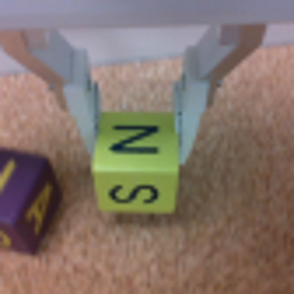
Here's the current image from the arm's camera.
<question>Is the list [the yellow block near (134, 166), the small dark purple cube near (22, 190)] already sorted by image x from smallest to largest, with x growing rightward?
[A] no
[B] yes</question>
<answer>A</answer>
<question>If this photo were mirrored by mistake, on which side of the small dark purple cube near (22, 190) would the yellow block near (134, 166) appear, right or left?
[A] right
[B] left</question>
<answer>B</answer>
